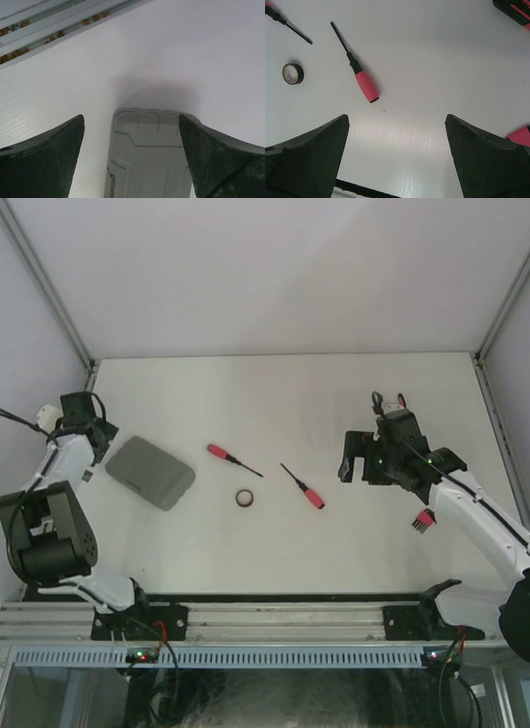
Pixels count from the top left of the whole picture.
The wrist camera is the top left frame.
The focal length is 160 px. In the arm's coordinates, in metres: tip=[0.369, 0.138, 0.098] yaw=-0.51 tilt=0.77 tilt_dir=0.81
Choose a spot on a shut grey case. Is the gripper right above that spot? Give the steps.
Shut grey case: pixel (149, 165)
Spot straight below the gripper: (118, 104)
Gap right in the image ≈ 0.031 m
Gap up in the image ≈ -0.072 m
Image right, in the arm's axes = (cos(yaw), sin(yaw)) = (cos(-0.51), sin(-0.51)) = (0.873, -0.488)
Image up, in the arm's axes = (-sin(yaw), cos(yaw)) = (0.488, 0.873)
Move = gap right · image right + gap up · image up = 0.031 · (0.873, -0.488) + (-0.072) · (0.488, 0.873) = (-0.008, -0.078) m
New position = tip + move = (0.369, 0.138) + (-0.008, -0.078) = (0.361, 0.060) m
Length of the move = √((-0.008)² + (-0.078)²) = 0.078 m
Lined up (within 0.02 m)? 0.078 ≥ 0.02, so no
